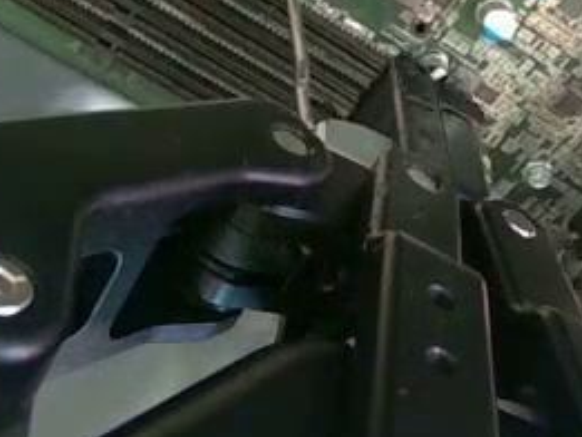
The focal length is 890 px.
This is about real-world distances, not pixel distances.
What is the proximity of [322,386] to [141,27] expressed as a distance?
14.9cm

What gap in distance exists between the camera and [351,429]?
75 millimetres

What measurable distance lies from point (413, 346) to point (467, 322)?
10 mm

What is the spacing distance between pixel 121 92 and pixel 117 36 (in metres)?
0.015

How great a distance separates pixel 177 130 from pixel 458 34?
124 mm

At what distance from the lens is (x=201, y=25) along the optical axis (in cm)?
21.2

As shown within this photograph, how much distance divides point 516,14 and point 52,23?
111 millimetres

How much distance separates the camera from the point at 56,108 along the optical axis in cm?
21.9

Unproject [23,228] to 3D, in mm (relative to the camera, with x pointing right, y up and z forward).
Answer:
(-23, -1, 79)

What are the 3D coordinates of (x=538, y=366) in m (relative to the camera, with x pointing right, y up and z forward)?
(0.027, -0.016, 0.096)

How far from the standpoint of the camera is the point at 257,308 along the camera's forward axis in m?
0.113

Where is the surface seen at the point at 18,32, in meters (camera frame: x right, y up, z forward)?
(-0.066, 0.045, 0.218)

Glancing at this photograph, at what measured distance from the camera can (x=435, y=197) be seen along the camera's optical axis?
11.8cm

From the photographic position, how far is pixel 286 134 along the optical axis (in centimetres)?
11.2

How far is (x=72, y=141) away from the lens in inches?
3.63

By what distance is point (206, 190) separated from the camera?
3.88 inches

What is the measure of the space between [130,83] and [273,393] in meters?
0.156

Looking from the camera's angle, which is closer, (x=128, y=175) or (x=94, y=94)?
(x=128, y=175)

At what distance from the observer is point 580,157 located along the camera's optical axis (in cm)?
22.5

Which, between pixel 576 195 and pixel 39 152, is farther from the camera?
pixel 576 195
